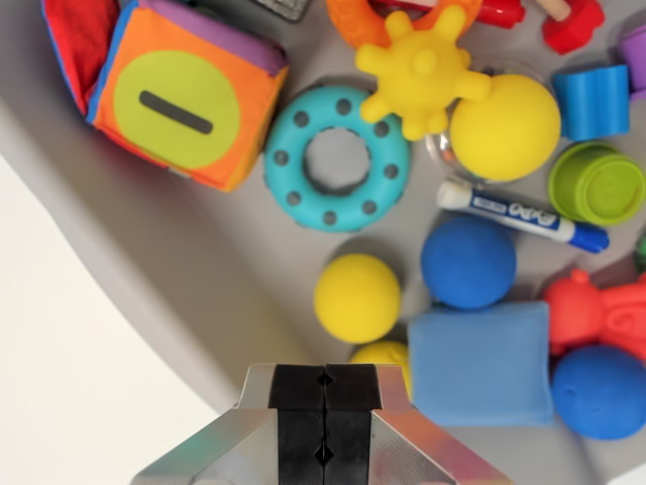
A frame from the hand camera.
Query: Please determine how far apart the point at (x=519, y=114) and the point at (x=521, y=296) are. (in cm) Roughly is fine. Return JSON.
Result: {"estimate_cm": 15}
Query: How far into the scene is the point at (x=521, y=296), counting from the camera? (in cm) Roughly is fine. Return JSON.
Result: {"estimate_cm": 39}
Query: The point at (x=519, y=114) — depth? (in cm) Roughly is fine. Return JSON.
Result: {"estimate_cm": 30}
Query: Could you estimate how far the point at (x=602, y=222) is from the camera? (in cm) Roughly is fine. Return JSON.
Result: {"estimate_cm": 34}
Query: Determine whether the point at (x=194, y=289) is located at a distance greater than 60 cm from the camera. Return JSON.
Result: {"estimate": false}
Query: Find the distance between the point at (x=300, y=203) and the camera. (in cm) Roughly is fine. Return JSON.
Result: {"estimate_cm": 34}
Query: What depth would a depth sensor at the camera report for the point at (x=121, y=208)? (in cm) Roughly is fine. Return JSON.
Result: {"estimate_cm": 28}
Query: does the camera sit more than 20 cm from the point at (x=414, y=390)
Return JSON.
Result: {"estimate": true}
